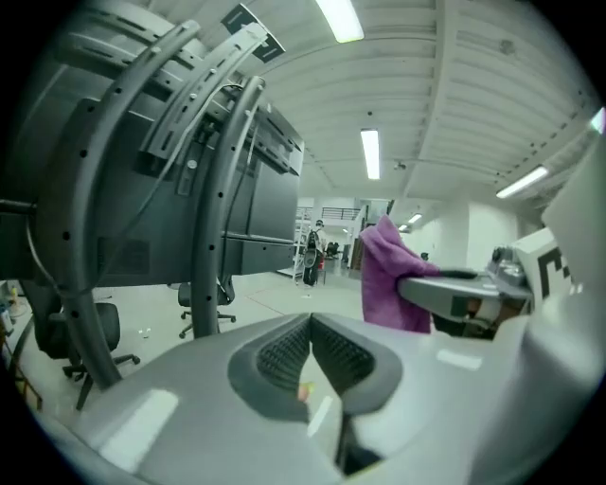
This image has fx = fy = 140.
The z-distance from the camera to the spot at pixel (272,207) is 505 millimeters.
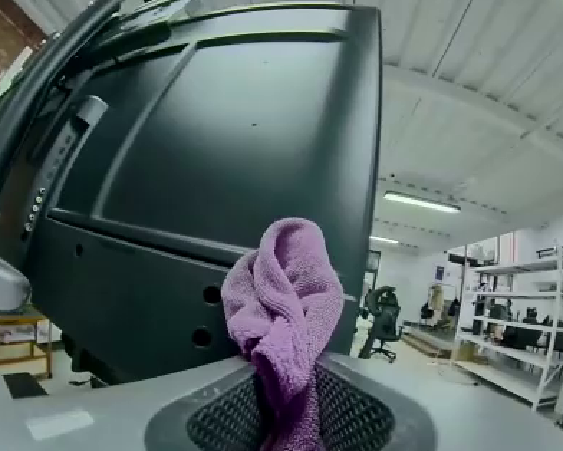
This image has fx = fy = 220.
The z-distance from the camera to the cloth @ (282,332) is 92 millimeters.
